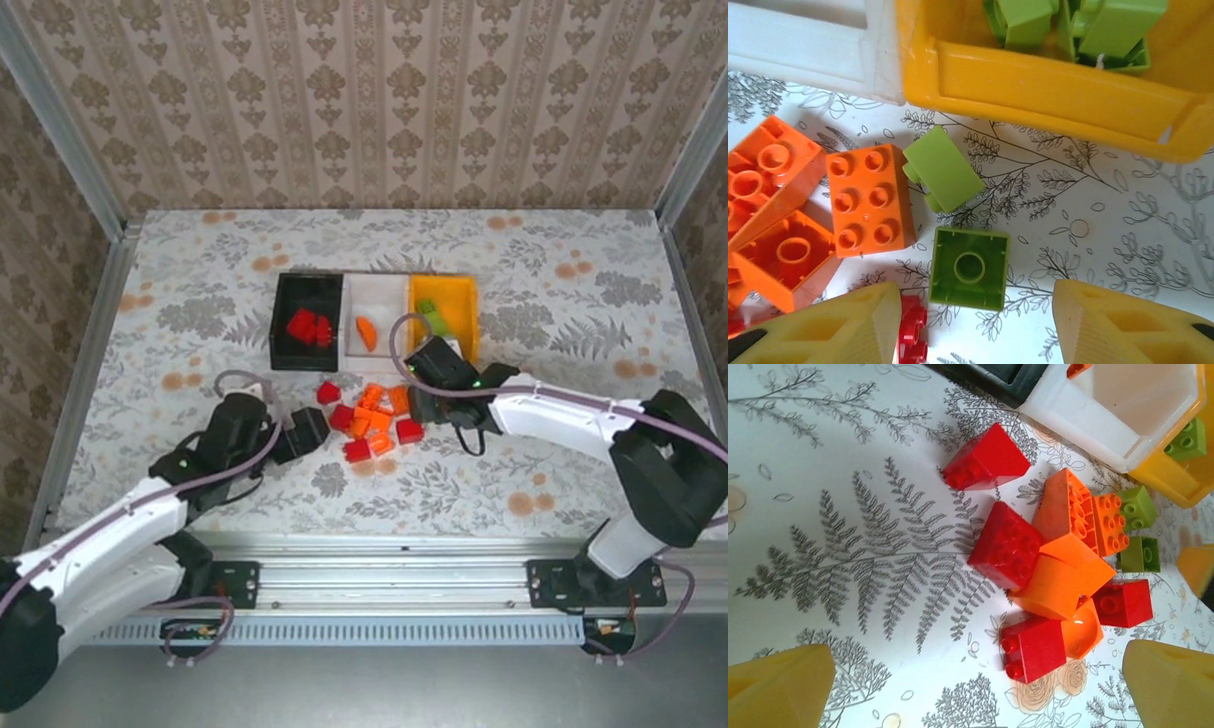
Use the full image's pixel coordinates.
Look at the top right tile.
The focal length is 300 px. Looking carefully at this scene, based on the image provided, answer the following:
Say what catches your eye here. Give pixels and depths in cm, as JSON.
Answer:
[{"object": "upside-down green brick", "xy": [969, 267], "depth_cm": 13.1}]

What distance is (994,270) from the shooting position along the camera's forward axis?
0.421 feet

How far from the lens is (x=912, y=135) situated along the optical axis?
15.3cm

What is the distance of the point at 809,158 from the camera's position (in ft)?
0.45

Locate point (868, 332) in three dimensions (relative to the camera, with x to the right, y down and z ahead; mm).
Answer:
(-24, 35, 68)

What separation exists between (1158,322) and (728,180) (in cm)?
16.8

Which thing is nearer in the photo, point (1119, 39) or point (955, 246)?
point (1119, 39)

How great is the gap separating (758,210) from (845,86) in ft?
0.23

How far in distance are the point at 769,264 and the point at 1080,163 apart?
0.15 meters

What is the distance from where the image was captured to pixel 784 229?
0.14 meters

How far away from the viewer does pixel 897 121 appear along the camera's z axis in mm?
154

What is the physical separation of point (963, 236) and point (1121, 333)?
7.9 centimetres

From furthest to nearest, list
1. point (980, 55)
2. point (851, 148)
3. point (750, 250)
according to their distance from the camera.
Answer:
point (851, 148) → point (750, 250) → point (980, 55)

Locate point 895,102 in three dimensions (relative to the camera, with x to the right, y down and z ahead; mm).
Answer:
(-33, -33, 125)

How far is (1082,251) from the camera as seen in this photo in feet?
0.47

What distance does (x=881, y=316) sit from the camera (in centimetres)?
7.7

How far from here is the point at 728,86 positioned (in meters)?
0.16

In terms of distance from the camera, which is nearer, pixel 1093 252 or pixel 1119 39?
pixel 1119 39
